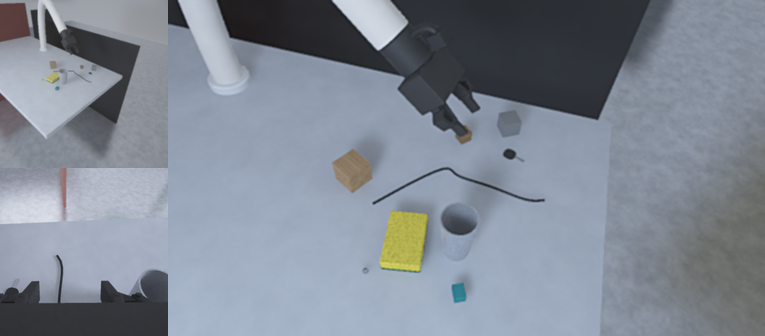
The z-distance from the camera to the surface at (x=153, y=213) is 1834 mm.
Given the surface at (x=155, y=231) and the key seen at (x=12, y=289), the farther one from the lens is the surface at (x=155, y=231).
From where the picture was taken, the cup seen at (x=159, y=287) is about 281 mm away.
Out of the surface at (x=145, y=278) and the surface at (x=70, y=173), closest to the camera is the surface at (x=145, y=278).
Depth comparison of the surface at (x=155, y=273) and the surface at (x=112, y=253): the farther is the surface at (x=112, y=253).
